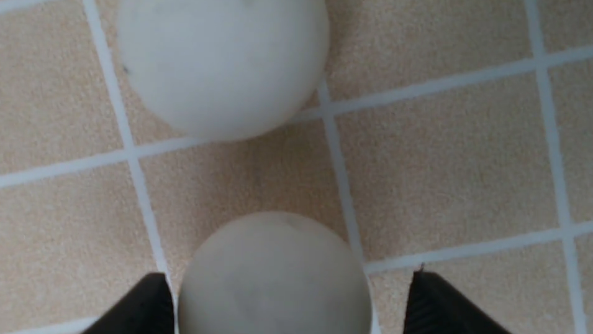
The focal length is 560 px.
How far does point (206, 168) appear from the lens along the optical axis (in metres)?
0.131

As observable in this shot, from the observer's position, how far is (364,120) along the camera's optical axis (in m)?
0.128

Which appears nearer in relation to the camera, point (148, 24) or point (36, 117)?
point (148, 24)

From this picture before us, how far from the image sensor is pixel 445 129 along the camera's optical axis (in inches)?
5.05

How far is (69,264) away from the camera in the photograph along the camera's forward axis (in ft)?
0.446

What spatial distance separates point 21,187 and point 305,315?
0.260 ft

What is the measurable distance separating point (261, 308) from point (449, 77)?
0.067 metres

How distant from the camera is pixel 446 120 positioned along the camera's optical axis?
12.8 centimetres

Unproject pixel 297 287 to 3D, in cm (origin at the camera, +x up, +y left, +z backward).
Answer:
(-2.1, 0.0, -9.9)

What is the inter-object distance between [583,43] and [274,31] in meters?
0.073

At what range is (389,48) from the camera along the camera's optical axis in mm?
126

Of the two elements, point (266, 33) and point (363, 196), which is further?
point (363, 196)

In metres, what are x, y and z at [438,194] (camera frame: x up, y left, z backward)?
(-0.006, -0.033, -0.131)

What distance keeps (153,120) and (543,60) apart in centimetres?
8.8

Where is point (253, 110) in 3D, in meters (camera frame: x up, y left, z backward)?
(0.010, 0.008, -0.097)

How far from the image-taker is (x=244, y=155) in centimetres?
13.1

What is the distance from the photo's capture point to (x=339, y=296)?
10.2 centimetres

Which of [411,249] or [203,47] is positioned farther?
[411,249]

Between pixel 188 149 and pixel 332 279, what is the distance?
0.161 feet

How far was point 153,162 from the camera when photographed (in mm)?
132
